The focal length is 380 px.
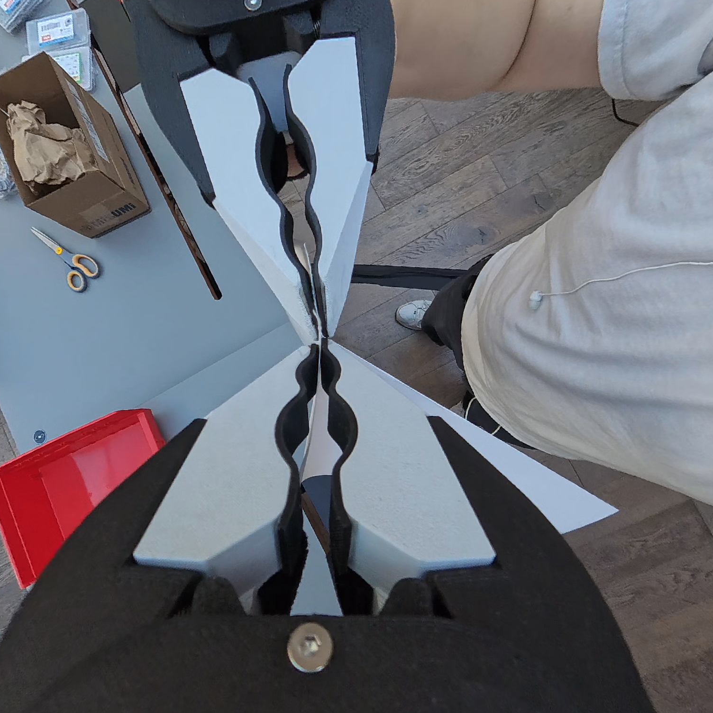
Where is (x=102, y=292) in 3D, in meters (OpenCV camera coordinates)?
(-0.590, -0.144, 0.834)

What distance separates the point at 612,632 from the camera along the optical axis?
5.6 centimetres

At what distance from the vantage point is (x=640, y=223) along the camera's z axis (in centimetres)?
32.3

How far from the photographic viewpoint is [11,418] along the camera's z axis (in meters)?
0.813

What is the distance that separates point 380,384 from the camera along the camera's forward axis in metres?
0.109

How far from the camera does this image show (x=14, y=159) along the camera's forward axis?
0.684 m

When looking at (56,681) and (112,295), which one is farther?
(112,295)

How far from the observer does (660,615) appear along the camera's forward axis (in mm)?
1434

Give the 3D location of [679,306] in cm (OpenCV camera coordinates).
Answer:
(23.2, -3.4, 30.7)

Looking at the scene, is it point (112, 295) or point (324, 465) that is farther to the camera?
point (112, 295)

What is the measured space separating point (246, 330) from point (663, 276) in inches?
27.07

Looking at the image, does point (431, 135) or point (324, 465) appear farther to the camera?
point (431, 135)

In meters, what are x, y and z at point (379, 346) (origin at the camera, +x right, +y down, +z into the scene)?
(0.079, -0.032, 1.563)

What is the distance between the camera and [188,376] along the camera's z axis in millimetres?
808

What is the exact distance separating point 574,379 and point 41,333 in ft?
3.449

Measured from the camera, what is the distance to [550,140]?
1610mm

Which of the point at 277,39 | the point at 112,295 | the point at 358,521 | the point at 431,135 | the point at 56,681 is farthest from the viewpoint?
the point at 431,135

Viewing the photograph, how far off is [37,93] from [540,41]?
0.903 m

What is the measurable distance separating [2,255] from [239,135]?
1093 mm

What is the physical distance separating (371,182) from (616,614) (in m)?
1.894

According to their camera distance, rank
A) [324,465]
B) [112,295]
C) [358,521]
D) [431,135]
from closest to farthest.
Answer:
[358,521] → [324,465] → [112,295] → [431,135]

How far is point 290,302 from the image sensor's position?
0.487 feet

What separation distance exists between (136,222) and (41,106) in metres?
0.258
